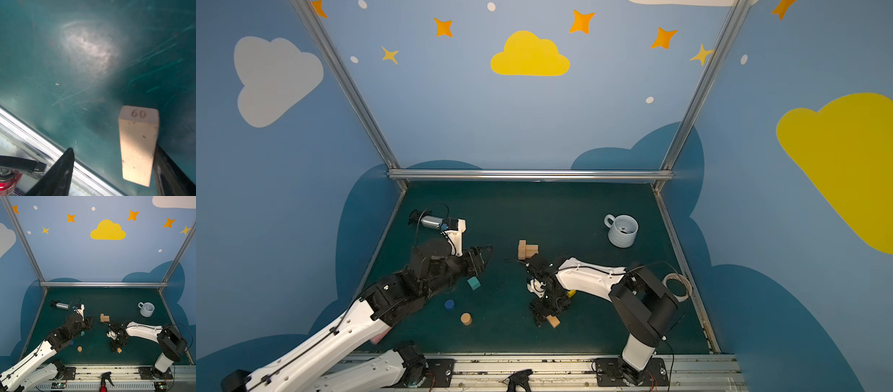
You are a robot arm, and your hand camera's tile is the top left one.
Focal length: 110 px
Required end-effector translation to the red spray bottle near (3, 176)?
left by 6.7 inches; down by 4.3 inches; forward by 1.6 inches
